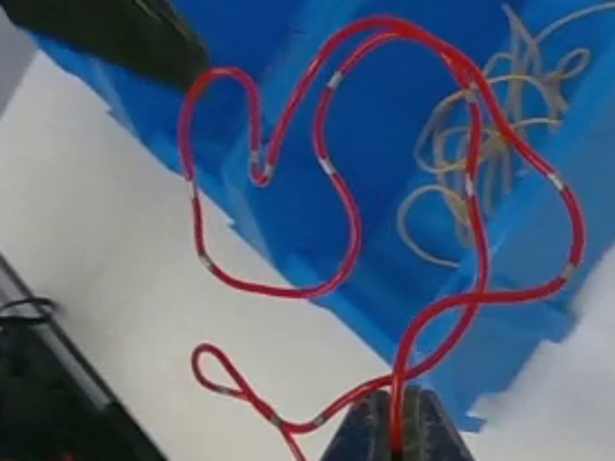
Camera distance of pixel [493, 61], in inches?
It's 21.3 in away.

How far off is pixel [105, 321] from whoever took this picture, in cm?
Roughly 70.4 cm.

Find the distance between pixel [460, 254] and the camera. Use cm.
The depth is 52.7 cm.

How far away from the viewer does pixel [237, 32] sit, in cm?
About 62.6 cm.

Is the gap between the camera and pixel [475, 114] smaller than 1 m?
yes

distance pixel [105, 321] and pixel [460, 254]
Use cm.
Approximately 29.3 cm.

